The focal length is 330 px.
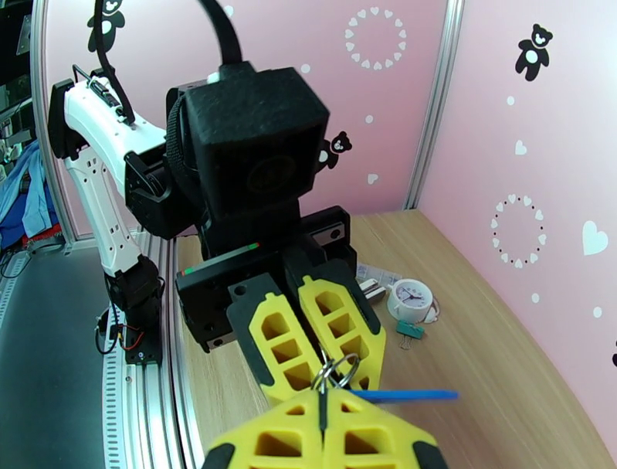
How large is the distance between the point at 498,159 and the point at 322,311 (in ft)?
2.387

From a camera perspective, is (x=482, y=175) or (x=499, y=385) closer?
(x=499, y=385)

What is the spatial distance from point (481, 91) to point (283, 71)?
79.7 centimetres

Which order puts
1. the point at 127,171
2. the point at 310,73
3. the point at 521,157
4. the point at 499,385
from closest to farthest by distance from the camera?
the point at 127,171, the point at 499,385, the point at 521,157, the point at 310,73

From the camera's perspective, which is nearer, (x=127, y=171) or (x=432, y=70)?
(x=127, y=171)

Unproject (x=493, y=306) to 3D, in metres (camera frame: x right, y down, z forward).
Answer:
(0.430, 0.166, 0.654)

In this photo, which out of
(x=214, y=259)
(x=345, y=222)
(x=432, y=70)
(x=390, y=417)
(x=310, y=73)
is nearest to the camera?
(x=390, y=417)

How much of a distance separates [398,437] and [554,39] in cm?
78.8

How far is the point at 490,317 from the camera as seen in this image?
0.626 meters

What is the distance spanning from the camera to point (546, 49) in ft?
1.505

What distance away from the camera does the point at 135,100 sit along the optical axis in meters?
0.601

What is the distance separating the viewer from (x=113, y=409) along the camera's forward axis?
0.381 meters

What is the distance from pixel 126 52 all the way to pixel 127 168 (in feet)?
1.680

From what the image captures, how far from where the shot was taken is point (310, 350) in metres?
0.125

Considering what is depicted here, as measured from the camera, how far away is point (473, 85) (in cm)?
70.8

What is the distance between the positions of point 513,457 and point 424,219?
71.3cm

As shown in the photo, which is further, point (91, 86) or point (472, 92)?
point (472, 92)

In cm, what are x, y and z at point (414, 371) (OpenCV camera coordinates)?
(18.4, 23.9, 51.1)

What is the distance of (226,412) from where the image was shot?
0.422 m

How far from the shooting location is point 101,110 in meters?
0.273

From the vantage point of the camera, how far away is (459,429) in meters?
0.414

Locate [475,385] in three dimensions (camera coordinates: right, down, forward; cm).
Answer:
(30.4, 27.4, 48.5)

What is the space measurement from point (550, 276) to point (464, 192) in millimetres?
342
